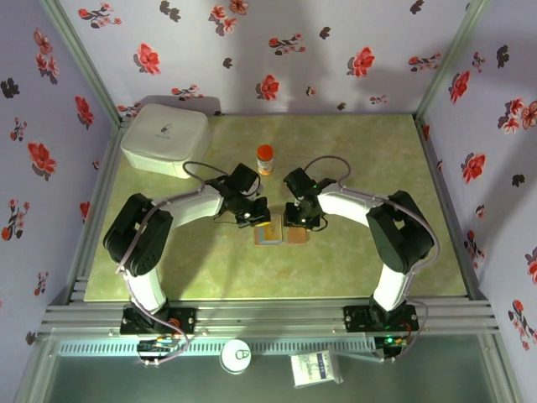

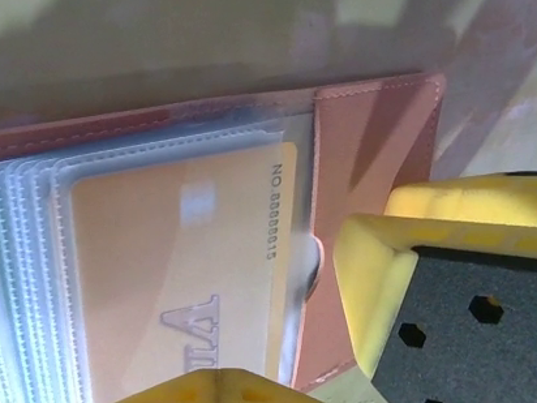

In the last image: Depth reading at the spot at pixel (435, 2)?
About 0.163 metres.
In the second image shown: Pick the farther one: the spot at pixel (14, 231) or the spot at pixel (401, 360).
The spot at pixel (401, 360).
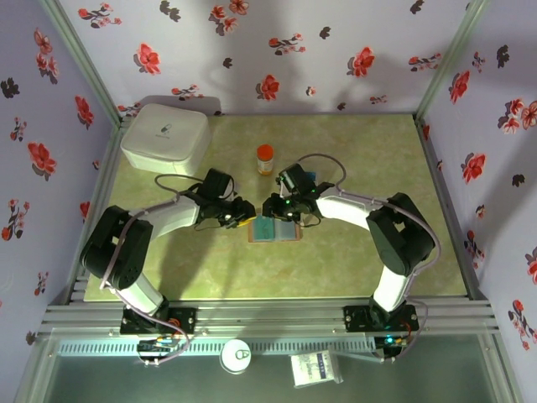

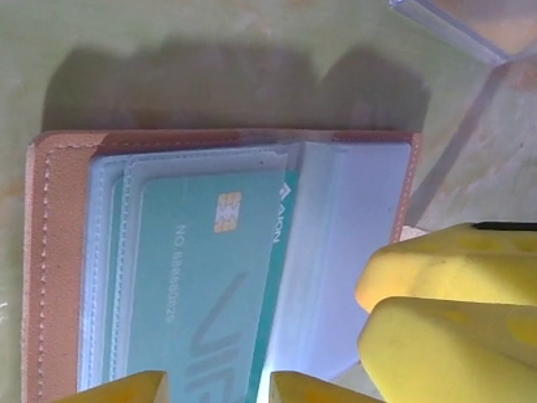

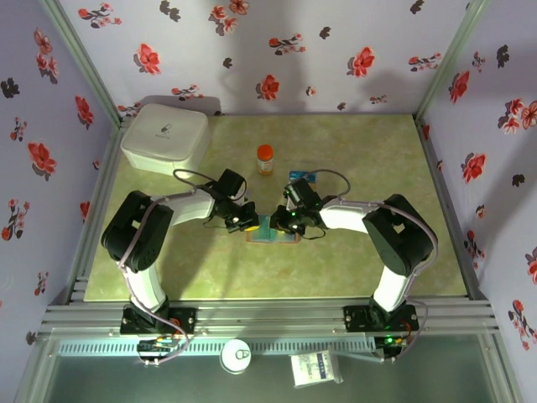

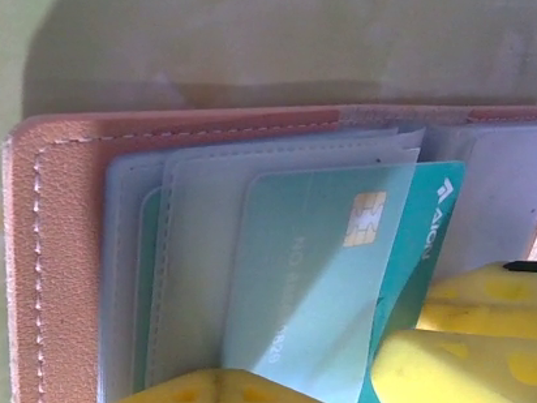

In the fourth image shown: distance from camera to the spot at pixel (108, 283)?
About 0.116 metres.
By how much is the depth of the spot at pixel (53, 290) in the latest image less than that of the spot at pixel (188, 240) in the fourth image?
0.060 metres.
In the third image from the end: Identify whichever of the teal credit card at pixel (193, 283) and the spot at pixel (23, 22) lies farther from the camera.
The teal credit card at pixel (193, 283).
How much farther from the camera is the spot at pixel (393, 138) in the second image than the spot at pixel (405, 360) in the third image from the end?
0.069 metres.
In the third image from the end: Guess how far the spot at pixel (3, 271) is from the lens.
About 0.105 metres.
